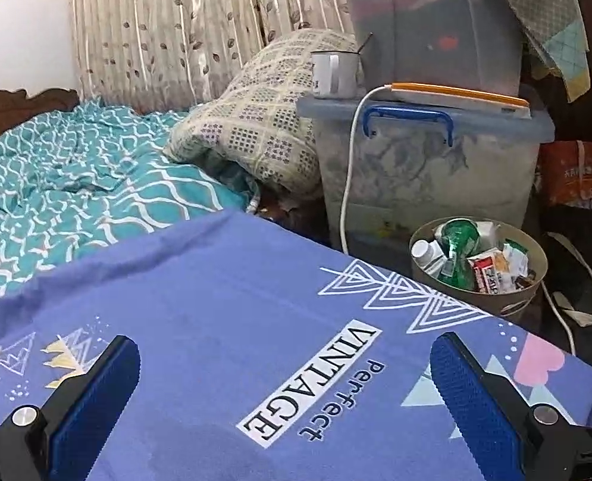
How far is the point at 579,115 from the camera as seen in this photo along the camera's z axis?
37.08 inches

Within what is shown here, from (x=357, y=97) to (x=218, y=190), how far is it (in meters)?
0.373

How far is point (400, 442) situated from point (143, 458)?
0.208m

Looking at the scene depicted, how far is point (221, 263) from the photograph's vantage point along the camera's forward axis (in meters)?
0.518

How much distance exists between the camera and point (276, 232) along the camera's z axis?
1.918ft

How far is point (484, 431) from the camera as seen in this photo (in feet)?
0.244

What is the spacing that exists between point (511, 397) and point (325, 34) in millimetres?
1160

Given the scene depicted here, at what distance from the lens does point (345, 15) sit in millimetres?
1106

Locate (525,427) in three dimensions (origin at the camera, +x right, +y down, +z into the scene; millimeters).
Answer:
(52, 42, 63)

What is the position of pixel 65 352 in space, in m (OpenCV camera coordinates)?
(-0.283, 0.138, 0.371)

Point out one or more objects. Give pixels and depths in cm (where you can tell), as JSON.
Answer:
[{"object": "white bottle", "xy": [425, 252], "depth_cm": 47.4}, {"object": "teal quilt", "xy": [47, 210], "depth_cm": 87.9}, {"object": "white cable", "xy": [348, 174]}, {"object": "purple cloth", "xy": [208, 335], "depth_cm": 38.5}, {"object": "mug", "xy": [333, 73], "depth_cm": 56.9}, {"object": "beige trash bin", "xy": [523, 299], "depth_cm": 41.2}]

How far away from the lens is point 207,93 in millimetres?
1590

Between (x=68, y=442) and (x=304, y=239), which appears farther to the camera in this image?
(x=304, y=239)

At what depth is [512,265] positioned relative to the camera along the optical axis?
18.48 inches

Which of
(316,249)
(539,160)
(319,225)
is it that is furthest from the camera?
(539,160)

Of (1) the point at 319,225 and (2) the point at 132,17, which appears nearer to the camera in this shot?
(1) the point at 319,225

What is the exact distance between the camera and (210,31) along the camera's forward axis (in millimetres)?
1382

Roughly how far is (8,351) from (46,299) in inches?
4.41
